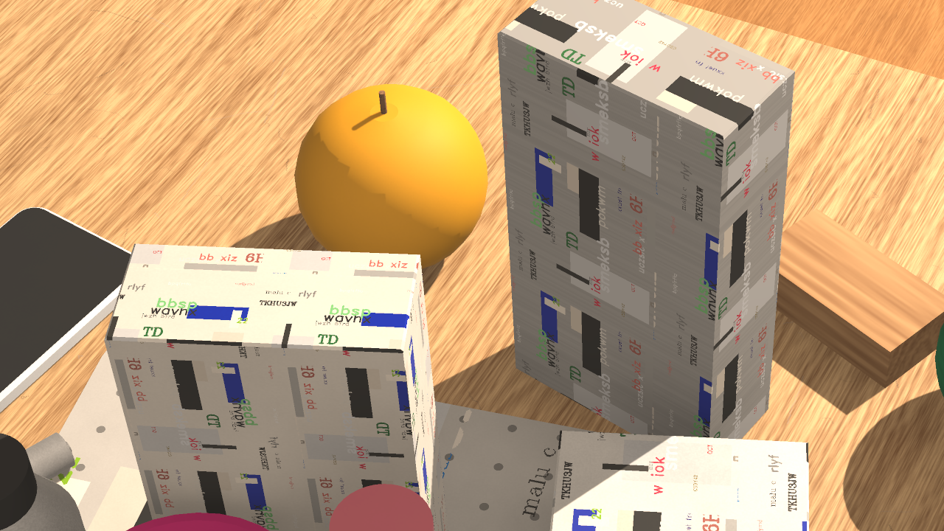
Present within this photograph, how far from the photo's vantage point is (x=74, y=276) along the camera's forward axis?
82.9cm

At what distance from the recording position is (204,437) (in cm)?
62.1

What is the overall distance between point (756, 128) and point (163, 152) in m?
0.33

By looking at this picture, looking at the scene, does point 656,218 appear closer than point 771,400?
Yes

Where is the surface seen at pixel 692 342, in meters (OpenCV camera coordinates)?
(0.076, 0.027, 0.705)

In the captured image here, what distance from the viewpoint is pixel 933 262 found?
82.0cm

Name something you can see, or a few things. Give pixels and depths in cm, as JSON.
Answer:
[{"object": "block", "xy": [856, 299], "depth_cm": 78.0}]

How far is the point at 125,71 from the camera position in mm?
932

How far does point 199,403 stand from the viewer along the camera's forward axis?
61.0 centimetres

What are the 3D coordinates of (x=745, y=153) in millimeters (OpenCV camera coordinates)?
(87, -36, 648)

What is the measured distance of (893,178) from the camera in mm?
856

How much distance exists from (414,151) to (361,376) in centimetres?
20.6

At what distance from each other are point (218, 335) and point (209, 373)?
0.57 inches

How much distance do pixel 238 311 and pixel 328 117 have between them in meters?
0.22

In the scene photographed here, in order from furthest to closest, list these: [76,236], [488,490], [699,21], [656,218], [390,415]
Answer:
[699,21], [76,236], [488,490], [656,218], [390,415]

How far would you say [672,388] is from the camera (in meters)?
0.73

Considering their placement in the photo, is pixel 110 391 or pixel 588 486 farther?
pixel 110 391

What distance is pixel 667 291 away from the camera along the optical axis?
2.284 feet
